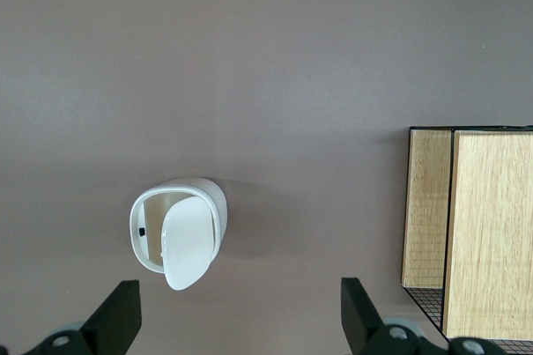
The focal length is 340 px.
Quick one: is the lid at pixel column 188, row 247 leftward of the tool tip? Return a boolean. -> true
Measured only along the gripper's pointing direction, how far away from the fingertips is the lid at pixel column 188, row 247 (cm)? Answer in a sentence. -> Moving straight along its axis, the tool tip reaches the level of the lid at pixel column 188, row 247 after 27.4 centimeters.
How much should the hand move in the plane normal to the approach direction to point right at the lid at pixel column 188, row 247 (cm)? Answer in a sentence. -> The in-plane displacement from the gripper axis to the lid at pixel column 188, row 247 amounts to 9.1 centimeters to the left and 9.5 centimeters down.
